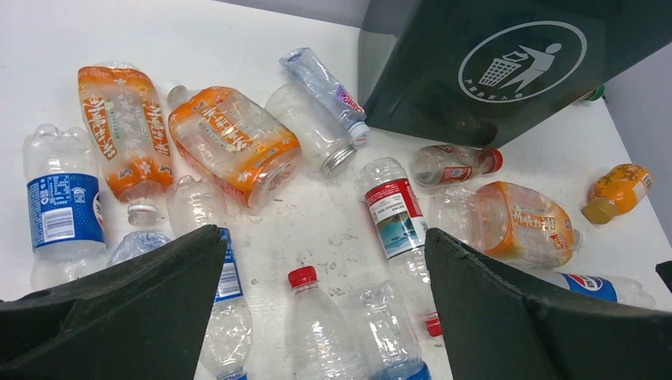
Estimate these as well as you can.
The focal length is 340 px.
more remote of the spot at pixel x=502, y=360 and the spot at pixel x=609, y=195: spot at pixel x=609, y=195
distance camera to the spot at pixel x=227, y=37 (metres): 0.542
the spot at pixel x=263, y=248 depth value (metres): 0.426
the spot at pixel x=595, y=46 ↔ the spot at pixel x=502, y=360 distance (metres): 0.414
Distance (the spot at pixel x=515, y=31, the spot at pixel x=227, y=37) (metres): 0.414
